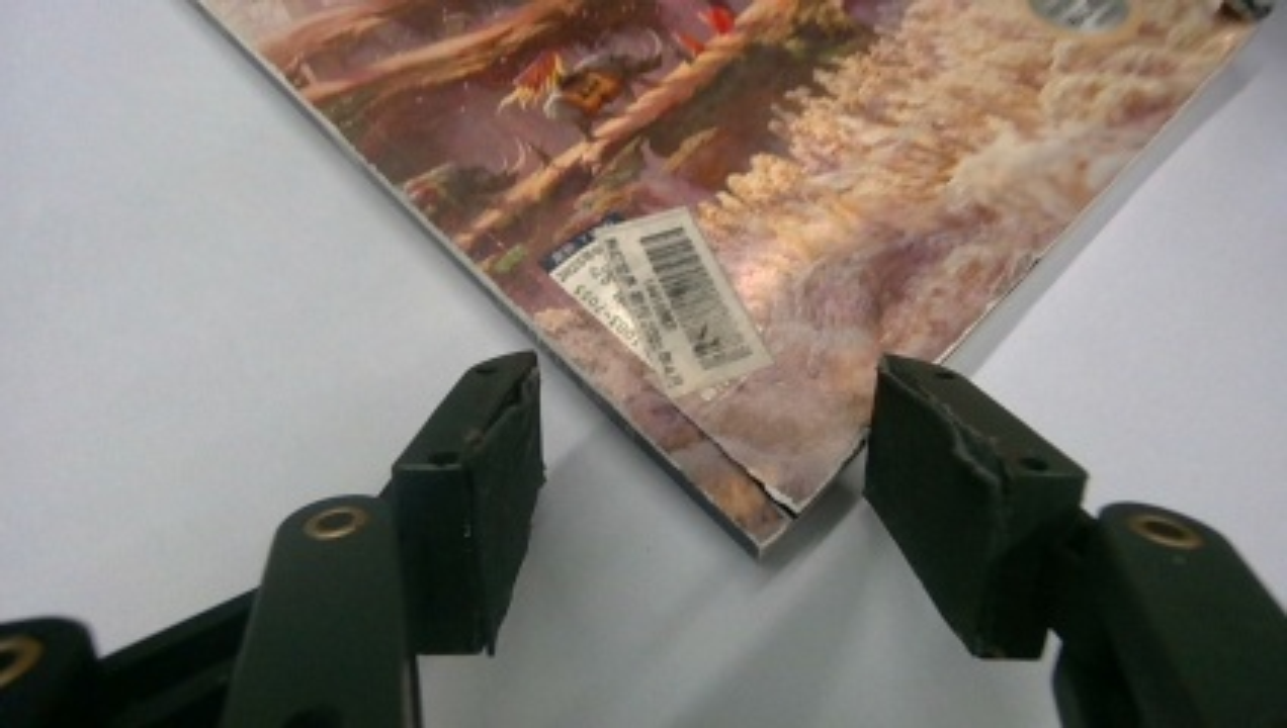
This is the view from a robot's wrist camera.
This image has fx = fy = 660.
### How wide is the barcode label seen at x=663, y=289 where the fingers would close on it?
around 1.9 centimeters

